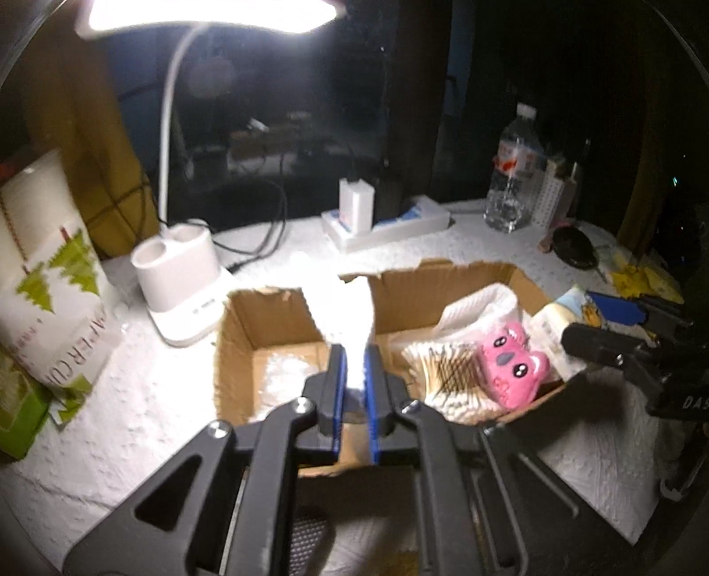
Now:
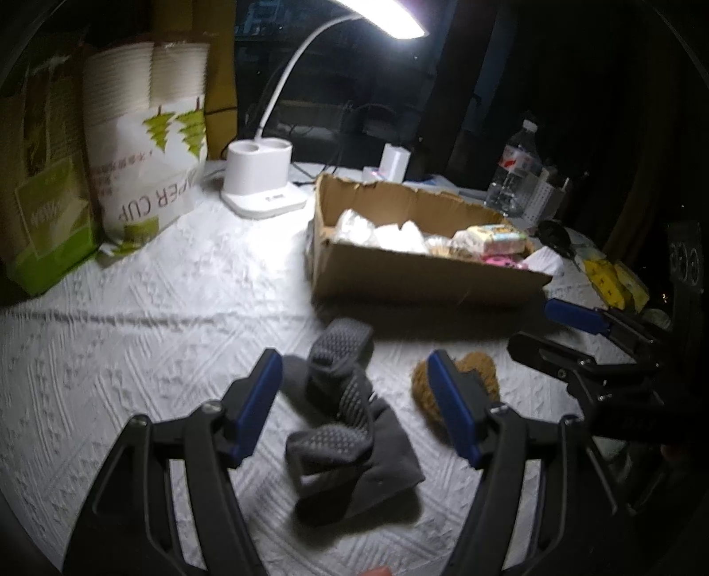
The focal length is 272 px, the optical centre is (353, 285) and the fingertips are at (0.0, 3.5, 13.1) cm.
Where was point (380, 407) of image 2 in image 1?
out of view
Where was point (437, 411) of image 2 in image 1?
out of view
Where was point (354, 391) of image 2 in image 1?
out of view
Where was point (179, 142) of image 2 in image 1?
[67, 288]
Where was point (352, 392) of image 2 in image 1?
out of view
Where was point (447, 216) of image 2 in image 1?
[434, 293]
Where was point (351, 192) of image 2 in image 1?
[279, 306]
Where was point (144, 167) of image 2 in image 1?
[42, 336]
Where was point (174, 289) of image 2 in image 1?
[118, 467]
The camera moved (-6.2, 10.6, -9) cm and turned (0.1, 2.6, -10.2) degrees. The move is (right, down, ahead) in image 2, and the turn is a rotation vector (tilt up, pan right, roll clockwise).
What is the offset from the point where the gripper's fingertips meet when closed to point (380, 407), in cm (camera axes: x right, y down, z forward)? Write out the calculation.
Match in image 1: out of view, so can't triangulate
Depth: about 15.1 cm
Right of the camera: about 1.6 cm
Down from the camera: about 7.3 cm
From the fingertips = (right, down, depth) - fingertips = (1.6, 7.3, 15.1) - (0.0, 3.5, 13.1) = (1.6, 3.8, 2.0) cm
Would closing now pinch that exact spot? no
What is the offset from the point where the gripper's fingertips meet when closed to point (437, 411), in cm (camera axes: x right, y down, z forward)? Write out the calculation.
Match in image 1: out of view, so can't triangulate
Depth: about 16.0 cm
Right of the camera: about 5.6 cm
Down from the camera: about 8.4 cm
From the fingertips = (right, down, depth) - fingertips = (5.6, 8.4, 16.0) - (0.0, 3.5, 13.1) = (5.6, 4.9, 2.9) cm
Would closing now pinch that exact spot? no
